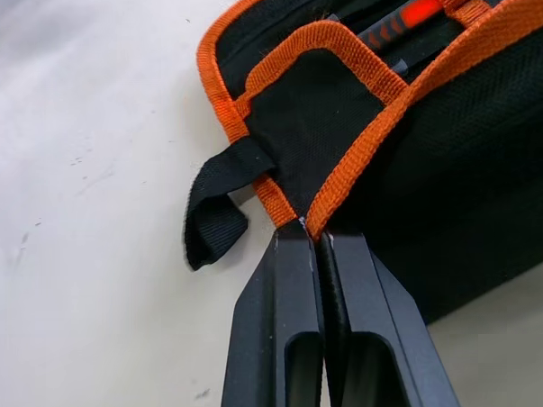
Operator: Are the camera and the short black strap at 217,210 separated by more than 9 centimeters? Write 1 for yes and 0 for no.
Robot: 1
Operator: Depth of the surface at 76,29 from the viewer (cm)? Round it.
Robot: 22
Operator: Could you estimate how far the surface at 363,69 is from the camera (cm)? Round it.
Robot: 11
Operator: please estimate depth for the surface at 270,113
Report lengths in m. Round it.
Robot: 0.13
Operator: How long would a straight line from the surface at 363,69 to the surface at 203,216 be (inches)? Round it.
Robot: 3
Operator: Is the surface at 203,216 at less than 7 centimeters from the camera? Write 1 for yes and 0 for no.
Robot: 0
